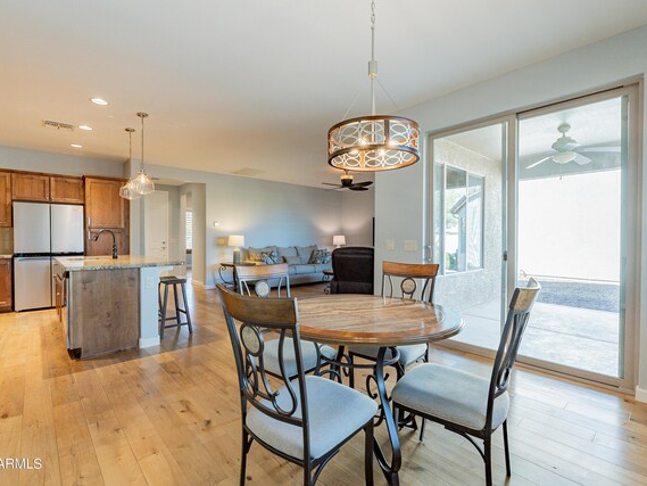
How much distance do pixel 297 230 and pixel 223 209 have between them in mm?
2197

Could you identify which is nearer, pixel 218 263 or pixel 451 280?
pixel 451 280

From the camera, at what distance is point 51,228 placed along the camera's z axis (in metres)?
5.20

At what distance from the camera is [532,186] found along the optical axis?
9.99 feet

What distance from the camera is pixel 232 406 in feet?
7.58

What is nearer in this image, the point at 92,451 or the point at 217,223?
the point at 92,451

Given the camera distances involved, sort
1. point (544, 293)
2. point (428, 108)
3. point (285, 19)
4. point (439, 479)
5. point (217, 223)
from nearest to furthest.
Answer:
point (439, 479) < point (285, 19) < point (544, 293) < point (428, 108) < point (217, 223)

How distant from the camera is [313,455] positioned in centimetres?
116

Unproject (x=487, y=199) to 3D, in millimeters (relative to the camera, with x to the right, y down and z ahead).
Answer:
(1711, -451, 3392)

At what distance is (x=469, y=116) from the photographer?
3.26m

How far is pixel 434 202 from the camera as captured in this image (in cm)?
365

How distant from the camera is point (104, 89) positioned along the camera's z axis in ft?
10.7

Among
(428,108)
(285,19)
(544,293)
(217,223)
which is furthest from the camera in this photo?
(217,223)

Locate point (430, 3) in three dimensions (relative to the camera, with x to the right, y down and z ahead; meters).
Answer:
(0.69, -1.53, 2.08)

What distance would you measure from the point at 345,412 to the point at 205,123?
402cm

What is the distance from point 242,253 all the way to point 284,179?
2183 mm

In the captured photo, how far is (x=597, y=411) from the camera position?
2227 mm

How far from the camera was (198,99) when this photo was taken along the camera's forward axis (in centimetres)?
352

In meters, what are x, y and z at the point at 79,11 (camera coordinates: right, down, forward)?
(-1.62, -1.53, 2.15)

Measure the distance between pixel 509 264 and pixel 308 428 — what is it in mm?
2711

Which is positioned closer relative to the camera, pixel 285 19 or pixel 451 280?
pixel 285 19

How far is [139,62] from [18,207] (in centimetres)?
391

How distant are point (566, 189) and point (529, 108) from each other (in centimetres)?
80
